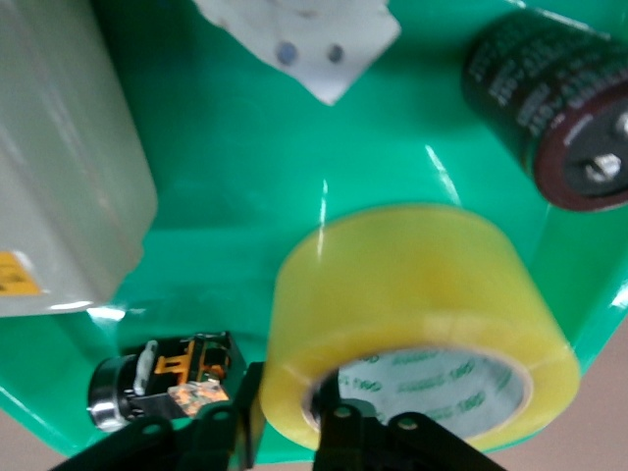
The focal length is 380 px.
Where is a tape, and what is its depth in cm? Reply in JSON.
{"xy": [415, 301], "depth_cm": 10.6}
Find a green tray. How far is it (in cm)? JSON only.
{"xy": [245, 151], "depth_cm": 12.5}
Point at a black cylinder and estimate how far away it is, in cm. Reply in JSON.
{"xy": [546, 78], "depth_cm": 7.3}
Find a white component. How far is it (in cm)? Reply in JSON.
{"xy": [324, 41], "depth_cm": 7.2}
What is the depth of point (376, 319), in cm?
10.6
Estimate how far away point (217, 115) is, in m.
0.12
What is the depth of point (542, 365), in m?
0.12
